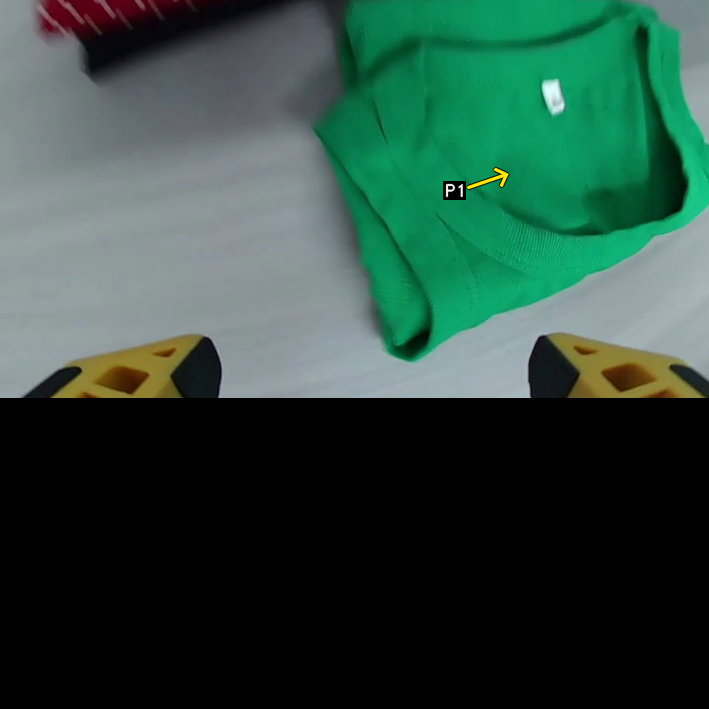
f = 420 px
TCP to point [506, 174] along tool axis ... 5.4 in
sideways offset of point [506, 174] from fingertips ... right by 3.1 in
